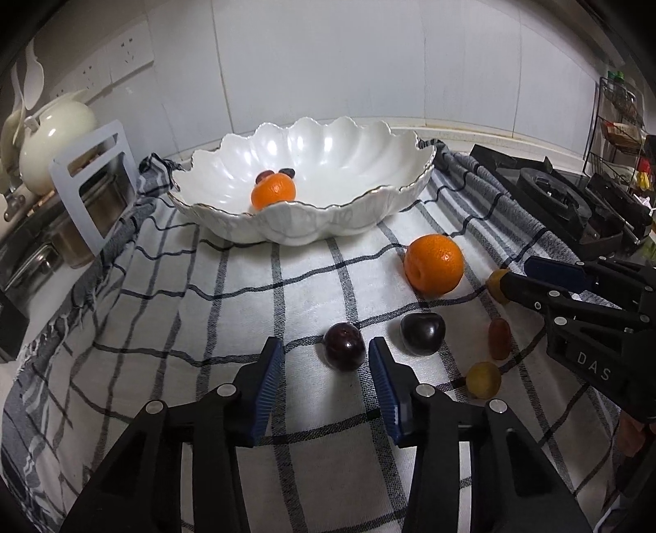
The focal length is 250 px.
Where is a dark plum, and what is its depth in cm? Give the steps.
Location: (342, 341)
Edges: (340, 322), (348, 371)
Span in pixels = √((348 − 340)² + (371 − 322)²) = 50 px
True span ≈ 2.9 cm
Depth = focal length × true span ÷ span in pixels = 250 × 2.9 ÷ 50 = 14.5 cm
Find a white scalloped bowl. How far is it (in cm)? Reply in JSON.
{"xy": [356, 174], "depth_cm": 31.1}
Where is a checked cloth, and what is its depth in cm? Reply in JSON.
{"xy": [174, 306], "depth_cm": 19.0}
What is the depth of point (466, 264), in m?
0.193
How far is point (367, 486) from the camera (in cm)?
9.7
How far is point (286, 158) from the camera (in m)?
0.337
